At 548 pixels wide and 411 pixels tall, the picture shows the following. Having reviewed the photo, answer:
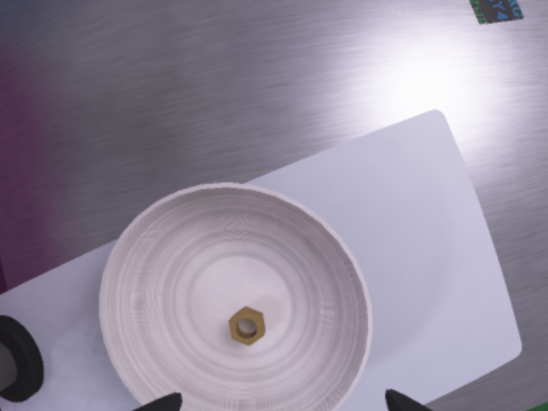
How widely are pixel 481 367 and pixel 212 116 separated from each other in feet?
1.044

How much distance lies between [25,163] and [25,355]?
179 mm

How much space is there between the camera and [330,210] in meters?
0.304

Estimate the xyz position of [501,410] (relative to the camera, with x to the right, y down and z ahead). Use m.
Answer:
(0.211, 0.197, 0.294)

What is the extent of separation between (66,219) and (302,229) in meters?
0.212

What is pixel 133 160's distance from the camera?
1.034 feet

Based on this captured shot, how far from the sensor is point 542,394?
0.291 meters

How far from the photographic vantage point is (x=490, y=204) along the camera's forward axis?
0.295m

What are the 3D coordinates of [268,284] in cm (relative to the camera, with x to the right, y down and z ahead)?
(-0.5, 6.1, 30.4)

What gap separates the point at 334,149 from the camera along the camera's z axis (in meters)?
0.303

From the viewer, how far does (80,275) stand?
1.048 feet

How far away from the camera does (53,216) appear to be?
0.321 meters

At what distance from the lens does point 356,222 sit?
303 millimetres

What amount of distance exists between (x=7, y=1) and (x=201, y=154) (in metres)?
0.301
